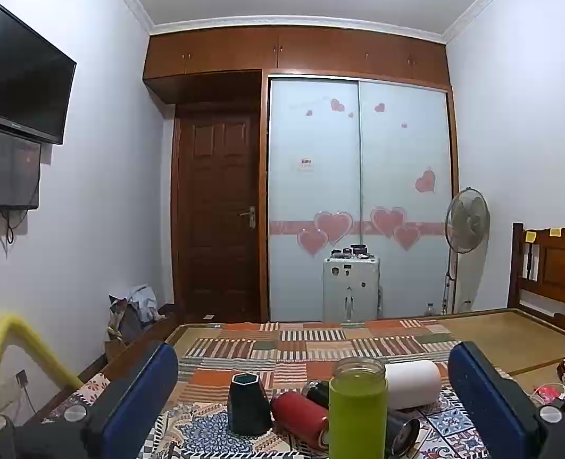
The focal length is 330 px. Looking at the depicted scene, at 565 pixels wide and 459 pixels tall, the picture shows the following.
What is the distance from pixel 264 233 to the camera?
2.37 meters

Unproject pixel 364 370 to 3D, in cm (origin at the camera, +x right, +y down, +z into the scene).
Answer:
(7.7, 13.6, 28.7)

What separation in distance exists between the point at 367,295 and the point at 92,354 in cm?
174.9

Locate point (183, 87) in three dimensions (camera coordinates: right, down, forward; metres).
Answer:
(-0.877, -1.239, 2.576)

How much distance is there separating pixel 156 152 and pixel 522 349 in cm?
306.0

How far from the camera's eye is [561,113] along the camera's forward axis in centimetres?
111.3

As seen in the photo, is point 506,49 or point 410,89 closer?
point 506,49

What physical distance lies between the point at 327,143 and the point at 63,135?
178.6 centimetres

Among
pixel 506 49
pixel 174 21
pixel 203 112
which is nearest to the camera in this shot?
pixel 506 49

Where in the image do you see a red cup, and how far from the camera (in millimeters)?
[300,417], 409 millimeters

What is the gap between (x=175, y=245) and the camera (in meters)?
2.99

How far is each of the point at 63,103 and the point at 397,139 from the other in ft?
7.33

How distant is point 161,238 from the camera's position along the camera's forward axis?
2977 mm

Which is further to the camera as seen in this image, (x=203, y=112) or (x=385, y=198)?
(x=203, y=112)

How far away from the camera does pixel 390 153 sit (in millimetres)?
2353

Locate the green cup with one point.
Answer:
(357, 432)

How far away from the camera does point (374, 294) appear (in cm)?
197.9

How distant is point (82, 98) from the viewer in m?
1.50

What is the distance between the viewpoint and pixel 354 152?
236.4cm
